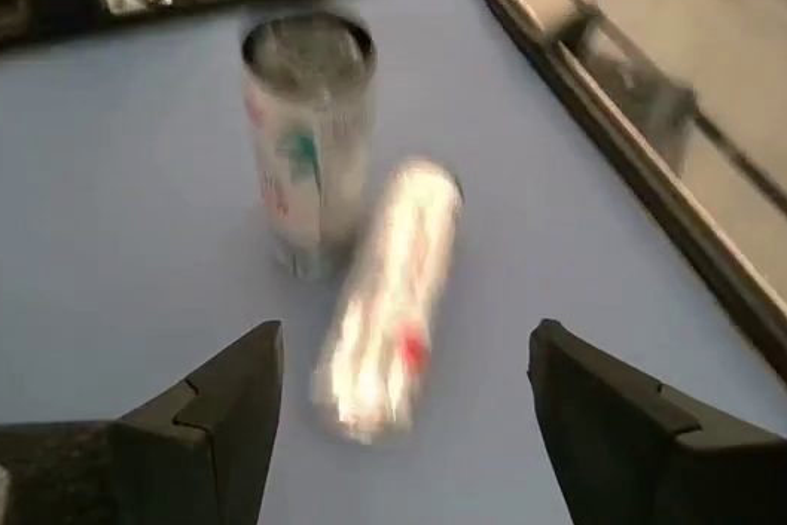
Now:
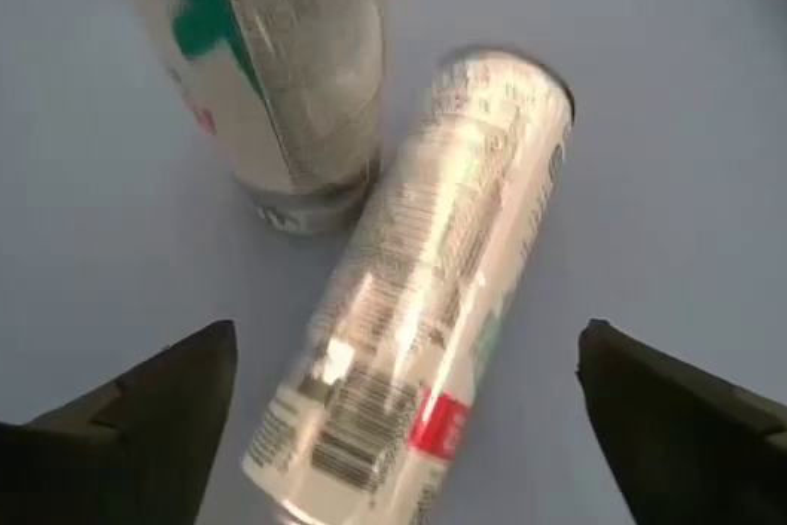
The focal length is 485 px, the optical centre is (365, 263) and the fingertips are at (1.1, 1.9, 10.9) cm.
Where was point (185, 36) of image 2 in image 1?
[291, 164]
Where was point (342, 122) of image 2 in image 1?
[344, 205]
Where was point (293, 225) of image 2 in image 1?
[310, 273]
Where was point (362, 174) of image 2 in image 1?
[347, 237]
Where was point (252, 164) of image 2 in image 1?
[300, 233]
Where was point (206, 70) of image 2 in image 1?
[298, 185]
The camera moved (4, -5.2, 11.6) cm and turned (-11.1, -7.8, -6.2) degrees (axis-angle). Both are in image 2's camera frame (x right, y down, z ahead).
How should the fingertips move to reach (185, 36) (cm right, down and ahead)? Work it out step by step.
Match in image 1: (291, 164)
Lens distortion: small
Without the rotation = (291, 164) rotated by (11.1, 7.8, 6.2) degrees = (372, 58)
Disparity in x = 372 - 185 = 187 px
Pixels from centre = 372 - 365 = 7 px
Depth = (focal length * move right - pixels from centre * move ahead) / disparity = (485 * 4 - 7 * 11.6) / 187 = (1940 - 81.2) / 187 = 1858.8 / 187 = 9.9 cm
Right of the camera = (x - centre x) * depth / focal length = (185 - 365) * 9.9 / 485 = -3.7 cm
Down from the camera = (y - centre y) * depth / focal length = (36 - 263) * 9.9 / 485 = -4.6 cm
Offset = (right, down, depth) - fingertips = (-3.7, -4.6, 9.9) - (1.1, 1.9, 10.9) = (-4.8, -6.5, -1.0) cm
Between the fingers? no
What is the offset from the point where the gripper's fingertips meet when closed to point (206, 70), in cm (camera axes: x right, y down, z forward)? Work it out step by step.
Match in image 1: (298, 185)
Lens distortion: small
Without the rotation = (298, 185) rotated by (11.1, 7.8, 6.2) degrees = (377, 82)
Disparity in x = 377 - 206 = 171 px
Pixels from centre = 377 - 365 = 12 px
Depth = (focal length * move right - pixels from centre * move ahead) / disparity = (485 * 4 - 12 * 11.6) / 171 = (1940 - 139.2) / 171 = 1800.8 / 171 = 10.5 cm
Right of the camera = (x - centre x) * depth / focal length = (206 - 365) * 10.5 / 485 = -3.4 cm
Down from the camera = (y - centre y) * depth / focal length = (70 - 263) * 10.5 / 485 = -4.2 cm
Offset = (right, down, depth) - fingertips = (-3.4, -4.2, 10.5) - (1.1, 1.9, 10.9) = (-4.5, -6.1, -0.4) cm
Between the fingers? no
